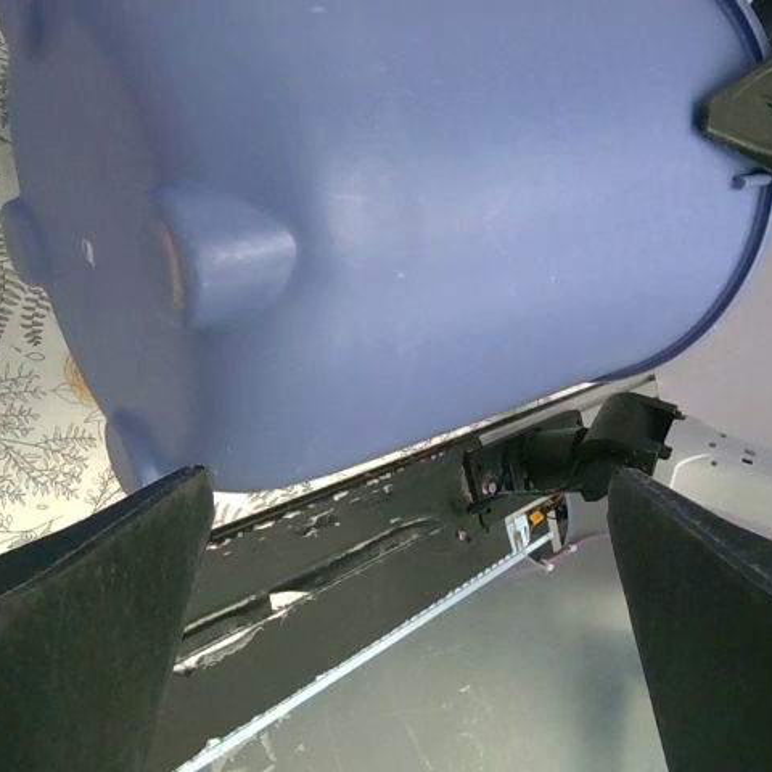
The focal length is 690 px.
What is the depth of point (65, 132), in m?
0.214
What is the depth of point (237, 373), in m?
0.196
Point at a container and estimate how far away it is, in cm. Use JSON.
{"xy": [381, 216], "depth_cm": 19.4}
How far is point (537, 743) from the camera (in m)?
0.661
